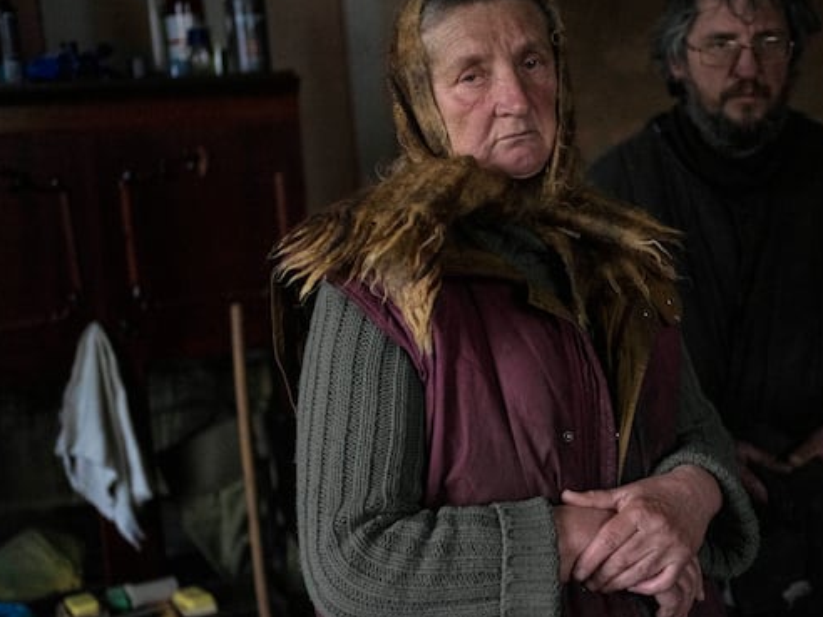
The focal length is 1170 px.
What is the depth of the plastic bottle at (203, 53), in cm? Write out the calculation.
Opposite edges: (198, 25), (203, 74)
Real size ≈ 12.3 cm
Apparent size = √((203 − 198)² + (74 − 25)²) = 49 px
Distance = focal length × real size / apparent size = 1170 × 12.3 / 49 = 293.7 cm
